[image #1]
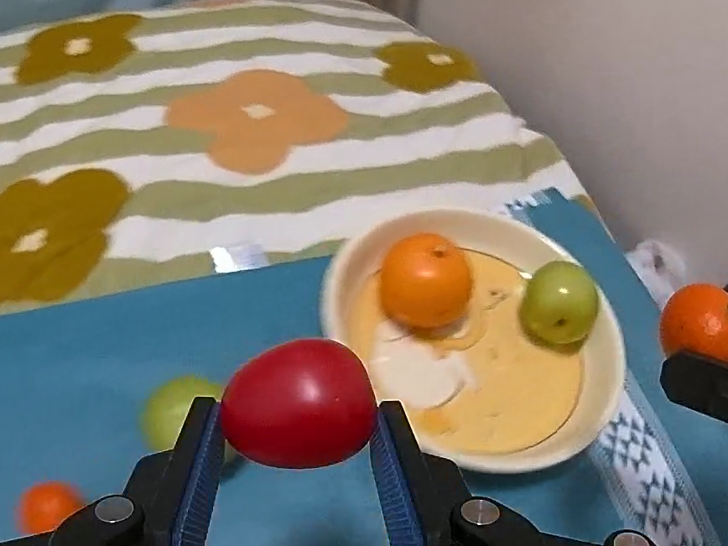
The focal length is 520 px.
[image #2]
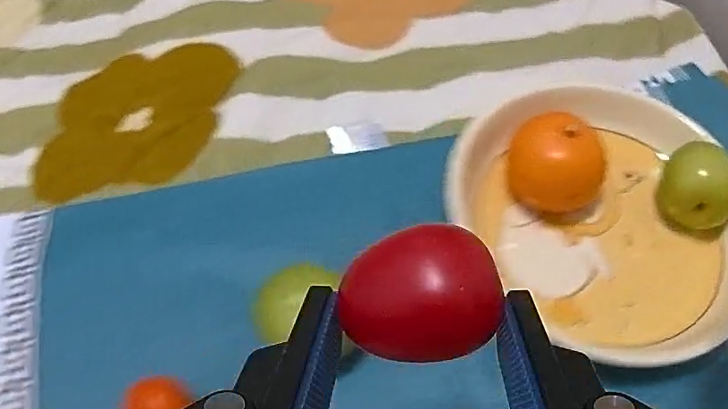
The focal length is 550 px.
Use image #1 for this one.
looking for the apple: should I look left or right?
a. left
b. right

b. right

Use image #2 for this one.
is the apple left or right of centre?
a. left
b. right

b. right

